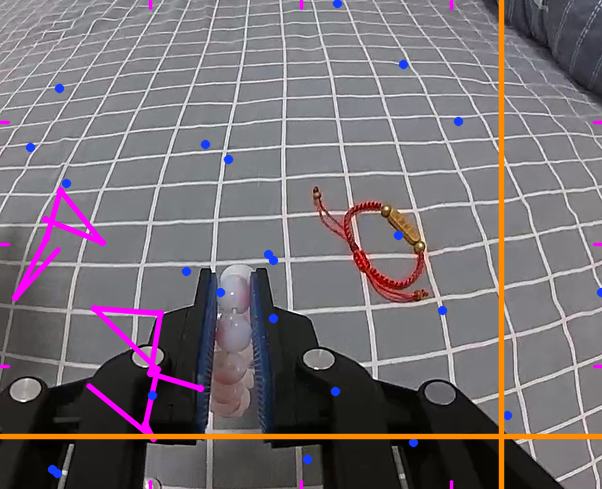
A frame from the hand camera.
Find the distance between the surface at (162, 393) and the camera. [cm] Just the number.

6.8

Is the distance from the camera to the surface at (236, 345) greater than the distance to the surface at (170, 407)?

yes

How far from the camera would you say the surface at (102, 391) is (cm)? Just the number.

6.2

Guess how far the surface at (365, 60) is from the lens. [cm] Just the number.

41.5

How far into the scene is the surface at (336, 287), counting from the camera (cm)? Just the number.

25.6

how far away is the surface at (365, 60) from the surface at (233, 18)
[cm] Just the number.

21.4

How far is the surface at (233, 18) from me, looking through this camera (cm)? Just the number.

48.4

